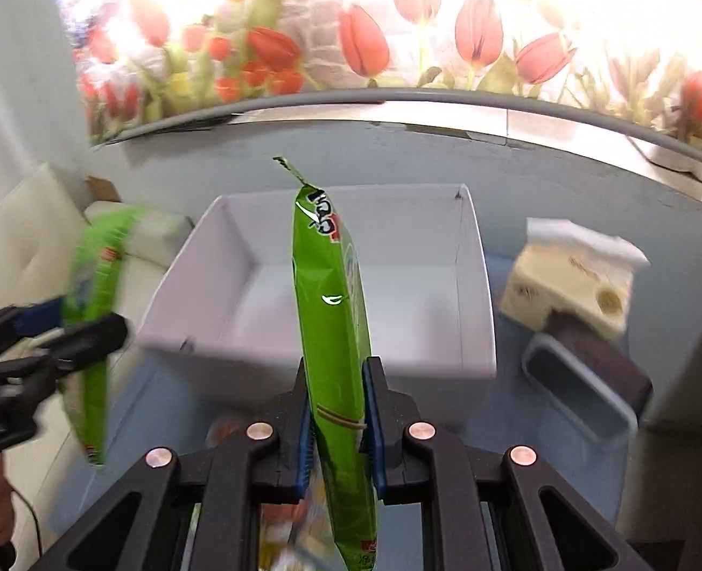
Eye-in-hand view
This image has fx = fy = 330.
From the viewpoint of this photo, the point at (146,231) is 0.80 meters away.
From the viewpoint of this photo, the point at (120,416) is 0.31 meters away.
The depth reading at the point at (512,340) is 0.33 meters.
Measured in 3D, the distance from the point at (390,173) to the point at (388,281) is 0.19 meters.
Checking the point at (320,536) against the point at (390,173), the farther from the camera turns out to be the point at (390,173).
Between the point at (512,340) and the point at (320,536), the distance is 0.27 meters.
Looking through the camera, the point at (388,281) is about 0.39 meters away.
